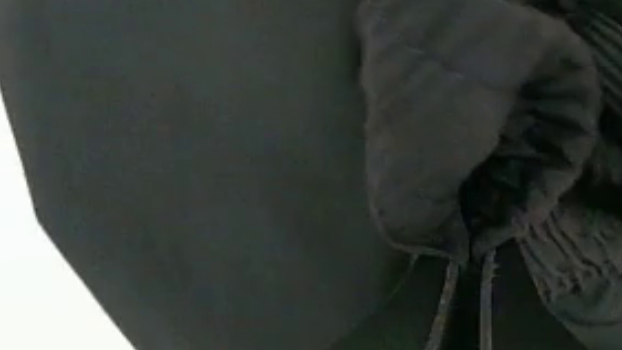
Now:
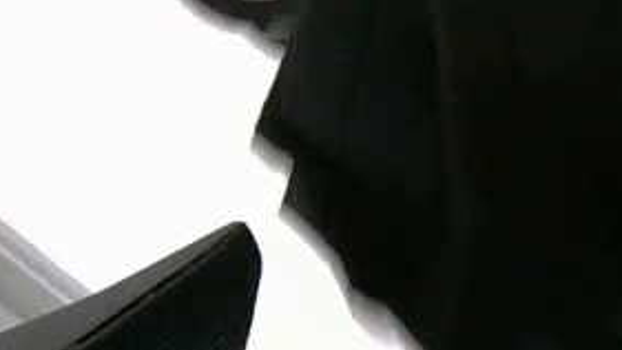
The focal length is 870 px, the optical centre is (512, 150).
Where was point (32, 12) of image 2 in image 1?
out of view
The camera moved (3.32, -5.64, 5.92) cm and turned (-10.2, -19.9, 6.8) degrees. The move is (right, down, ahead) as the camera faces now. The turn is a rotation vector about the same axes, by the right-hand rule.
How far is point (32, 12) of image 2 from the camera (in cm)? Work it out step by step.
Same point in image 1: out of view, so can't triangulate
Depth ≈ 23.3 cm
